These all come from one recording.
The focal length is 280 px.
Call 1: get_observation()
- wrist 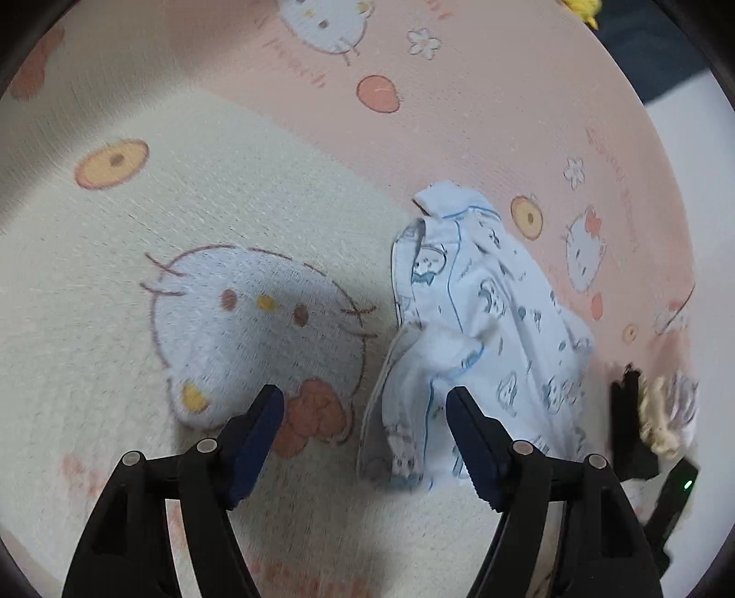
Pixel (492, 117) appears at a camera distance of 29.9 centimetres.
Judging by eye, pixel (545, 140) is 30.7 centimetres from the camera.
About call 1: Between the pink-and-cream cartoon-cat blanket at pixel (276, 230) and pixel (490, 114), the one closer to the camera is the pink-and-cream cartoon-cat blanket at pixel (276, 230).
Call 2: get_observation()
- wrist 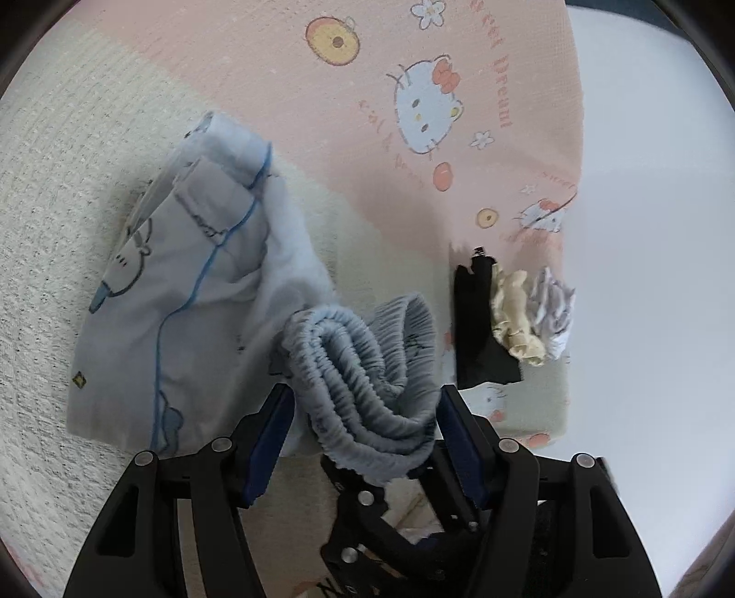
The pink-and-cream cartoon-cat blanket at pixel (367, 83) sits 24.9 centimetres from the camera.
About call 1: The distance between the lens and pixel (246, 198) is 15.9 centimetres.
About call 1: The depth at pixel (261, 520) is 9.5 centimetres.
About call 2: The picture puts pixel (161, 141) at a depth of 10.3 centimetres.
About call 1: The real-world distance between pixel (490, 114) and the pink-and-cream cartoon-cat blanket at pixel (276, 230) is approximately 35.2 centimetres.
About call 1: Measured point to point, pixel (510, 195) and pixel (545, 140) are 12.7 centimetres apart.
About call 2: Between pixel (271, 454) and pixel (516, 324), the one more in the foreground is pixel (271, 454).
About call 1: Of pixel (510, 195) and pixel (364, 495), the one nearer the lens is pixel (364, 495).
